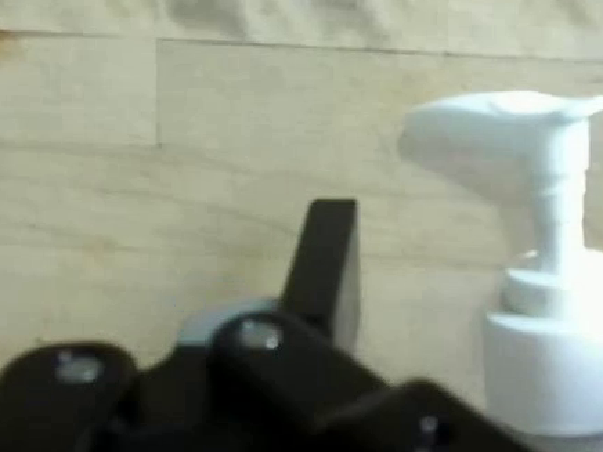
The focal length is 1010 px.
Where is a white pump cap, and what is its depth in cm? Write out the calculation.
Position in the image: (566, 329)
Opposite edges: (499, 92), (560, 435)
Apparent size = √((560 - 499)² + (435 - 92)²) = 348 px
Actual size ≈ 6.8 cm
Distance = focal length × actual size / apparent size = 1010 × 6.8 / 348 = 19.7 cm
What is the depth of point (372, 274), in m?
0.223
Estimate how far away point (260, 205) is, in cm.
22.0
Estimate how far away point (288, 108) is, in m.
0.216
